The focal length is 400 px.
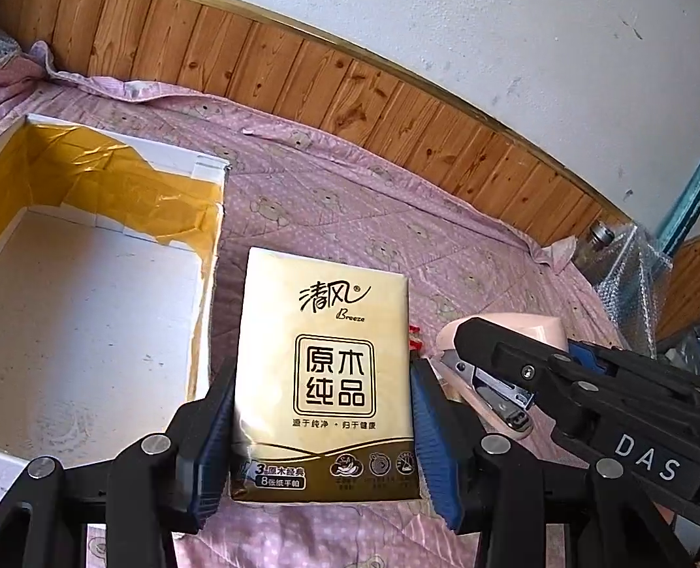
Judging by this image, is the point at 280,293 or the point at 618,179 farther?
the point at 618,179

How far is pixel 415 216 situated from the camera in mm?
763

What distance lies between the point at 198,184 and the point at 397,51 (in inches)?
18.22

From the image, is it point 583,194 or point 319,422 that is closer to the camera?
point 319,422

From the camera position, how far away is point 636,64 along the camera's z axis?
24.92 inches

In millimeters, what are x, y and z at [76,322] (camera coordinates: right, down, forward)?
(-242, 37, 295)

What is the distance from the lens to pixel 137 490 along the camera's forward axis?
6.1 centimetres

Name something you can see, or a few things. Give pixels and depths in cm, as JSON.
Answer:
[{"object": "tissues", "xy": [326, 383], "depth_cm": 10.6}, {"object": "box", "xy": [19, 318], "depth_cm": 26.2}]

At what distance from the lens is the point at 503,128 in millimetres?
737

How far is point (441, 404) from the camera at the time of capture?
0.10 meters

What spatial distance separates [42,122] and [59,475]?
369mm

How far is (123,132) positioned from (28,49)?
1.110 ft

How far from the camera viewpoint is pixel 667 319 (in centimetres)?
130.1

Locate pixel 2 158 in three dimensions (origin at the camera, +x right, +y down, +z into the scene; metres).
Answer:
(-0.313, -0.110, 0.247)

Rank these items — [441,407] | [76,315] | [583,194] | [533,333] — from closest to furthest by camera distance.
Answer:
[441,407] → [533,333] → [76,315] → [583,194]

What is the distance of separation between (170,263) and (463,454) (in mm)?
387

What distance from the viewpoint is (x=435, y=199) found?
812 mm

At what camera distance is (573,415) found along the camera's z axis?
9.9 centimetres
